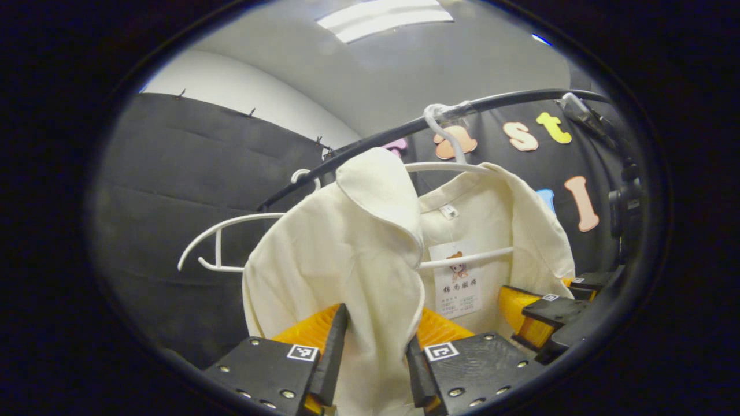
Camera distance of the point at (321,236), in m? approx. 0.129 m
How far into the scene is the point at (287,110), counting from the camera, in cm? approx. 137.7 cm
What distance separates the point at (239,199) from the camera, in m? approx. 0.730 m
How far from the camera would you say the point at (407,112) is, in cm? approx. 201.6 cm
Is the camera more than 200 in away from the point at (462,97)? no
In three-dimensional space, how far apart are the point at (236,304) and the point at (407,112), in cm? approx. 260.3 cm
